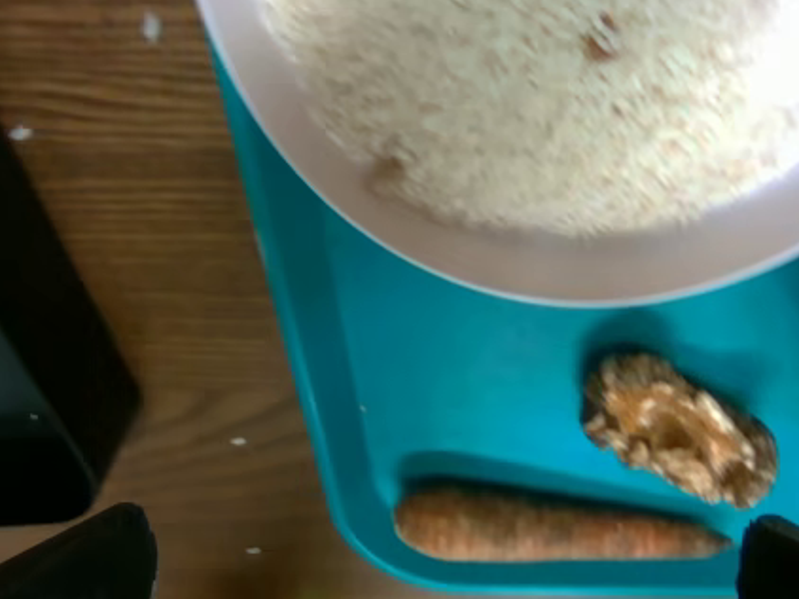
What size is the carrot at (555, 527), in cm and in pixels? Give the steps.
Real span ≈ 12.8 cm
Edge pixels: (394, 518), (725, 537)
Apparent span = sqrt((725 - 394)^2 + (537 - 518)^2) = 332 px
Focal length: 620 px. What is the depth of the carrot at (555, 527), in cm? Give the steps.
Distance from the camera = focal length * real span / apparent span = 620 * 12.8 / 332 = 23.9 cm
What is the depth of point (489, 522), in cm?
23.1
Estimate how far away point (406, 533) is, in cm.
23.1
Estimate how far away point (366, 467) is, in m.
0.24
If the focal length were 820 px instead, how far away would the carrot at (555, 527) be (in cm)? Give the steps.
Distance from the camera = focal length * real span / apparent span = 820 * 12.8 / 332 = 31.6 cm
